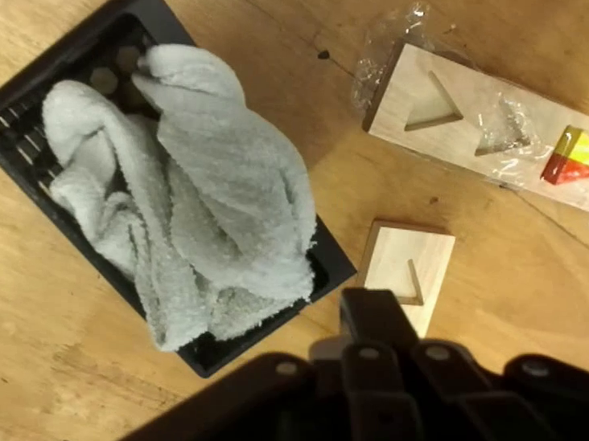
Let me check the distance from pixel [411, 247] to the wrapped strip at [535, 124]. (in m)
0.103 m

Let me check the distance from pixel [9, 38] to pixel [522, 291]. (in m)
0.361 m

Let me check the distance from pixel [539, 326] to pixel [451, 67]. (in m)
0.210 m

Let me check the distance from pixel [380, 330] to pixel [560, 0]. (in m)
0.296 m

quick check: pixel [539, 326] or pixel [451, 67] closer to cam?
Pixel [451, 67]

